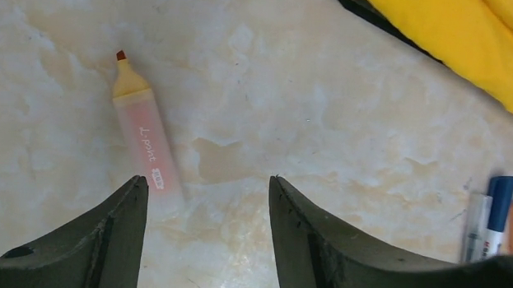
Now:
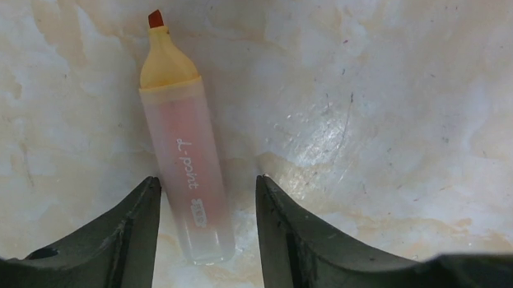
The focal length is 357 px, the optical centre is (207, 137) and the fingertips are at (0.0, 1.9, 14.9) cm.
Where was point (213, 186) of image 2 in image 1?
[167, 160]
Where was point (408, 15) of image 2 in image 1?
[269, 47]
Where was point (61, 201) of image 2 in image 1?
[55, 189]
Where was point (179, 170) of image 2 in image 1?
[142, 149]
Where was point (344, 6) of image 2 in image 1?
[232, 44]
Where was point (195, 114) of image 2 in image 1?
[149, 111]
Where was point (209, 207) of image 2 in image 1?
[164, 175]
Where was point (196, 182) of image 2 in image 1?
[154, 156]
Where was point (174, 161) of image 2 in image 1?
[138, 143]
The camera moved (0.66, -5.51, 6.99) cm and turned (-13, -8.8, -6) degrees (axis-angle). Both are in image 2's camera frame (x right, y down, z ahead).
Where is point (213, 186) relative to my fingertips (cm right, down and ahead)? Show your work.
Match in image 1: (167, 160)
Lens distortion: small
Without the rotation = (167, 160) rotated by (13, 8.8, 6) degrees = (224, 77)
Disparity in y = 77 − 186 = -109 px
Pixels from centre = 77 − 137 = -60 px
Depth = (focal length × move down − pixels from centre × move ahead) / disparity = (357 × (-5.51) − (-60) × 6.99) / (-109) = (-1967.07 − (-419.4)) / (-109) = -1547.67 / (-109) = 14.2 cm
Right of the camera = (x − centre x) × depth / focal length = (213 − 207) × 14.2 / 357 = 0.2 cm
Down from the camera = (y − centre y) × depth / focal length = (186 − 137) × 14.2 / 357 = 1.9 cm
Offset = (right, down, depth) − fingertips = (0.2, 1.9, 14.2) − (0.0, 1.9, 14.9) = (0.2, 0.0, -0.7) cm
Between the fingers? yes
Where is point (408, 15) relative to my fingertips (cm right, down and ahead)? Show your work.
Match in image 1: (269, 47)
Lens distortion: small
Without the rotation = (269, 47) rotated by (13, 8.8, 6) degrees = (351, -41)
Disparity in x = 351 − 408 = -57 px
Pixels from centre = 351 − 207 = 144 px
Depth = (focal length × move right − pixels from centre × move ahead) / disparity = (357 × 0.66 − 144 × 6.99) / (-57) = (235.62 − 1006.56) / (-57) = -770.94 / (-57) = 13.5 cm
Right of the camera = (x − centre x) × depth / focal length = (408 − 207) × 13.5 / 357 = 7.6 cm
Down from the camera = (y − centre y) × depth / focal length = (15 − 137) × 13.5 / 357 = -4.6 cm
Offset = (right, down, depth) − fingertips = (7.6, -4.6, 13.5) − (0.0, 1.9, 14.9) = (7.6, -6.5, -1.4) cm
Between the fingers? no
